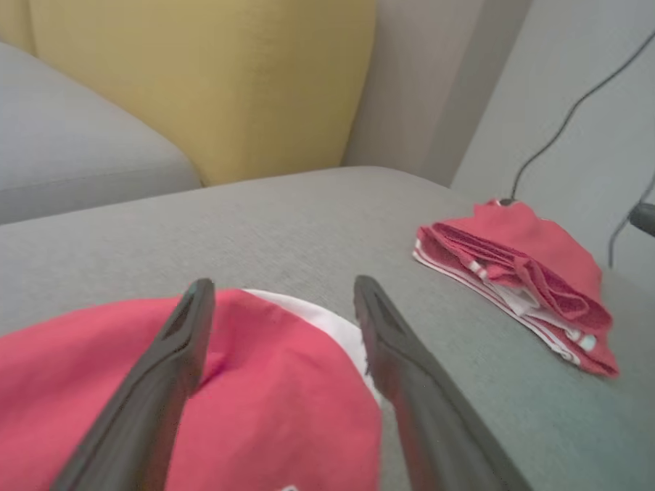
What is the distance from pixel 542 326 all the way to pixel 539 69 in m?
0.69

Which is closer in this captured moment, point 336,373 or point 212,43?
point 336,373

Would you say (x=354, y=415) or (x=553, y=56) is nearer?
(x=354, y=415)

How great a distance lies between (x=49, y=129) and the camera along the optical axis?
455 millimetres

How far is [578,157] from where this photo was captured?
77.4cm

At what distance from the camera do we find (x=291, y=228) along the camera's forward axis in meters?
0.34

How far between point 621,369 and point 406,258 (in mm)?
192

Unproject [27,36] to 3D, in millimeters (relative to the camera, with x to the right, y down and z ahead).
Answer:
(-1013, -717, 1065)

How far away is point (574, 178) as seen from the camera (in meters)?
0.79

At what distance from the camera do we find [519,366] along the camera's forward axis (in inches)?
10.43

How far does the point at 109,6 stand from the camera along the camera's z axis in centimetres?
69.4

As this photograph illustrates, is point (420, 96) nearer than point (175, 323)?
No

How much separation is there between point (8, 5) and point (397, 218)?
62.97 inches

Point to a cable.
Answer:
[578,104]

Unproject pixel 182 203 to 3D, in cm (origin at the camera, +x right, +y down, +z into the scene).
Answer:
(-14.8, -4.4, 34.9)

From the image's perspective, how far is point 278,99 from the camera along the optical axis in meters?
0.56

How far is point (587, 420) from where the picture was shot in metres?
0.25

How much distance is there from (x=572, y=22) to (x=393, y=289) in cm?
75.5
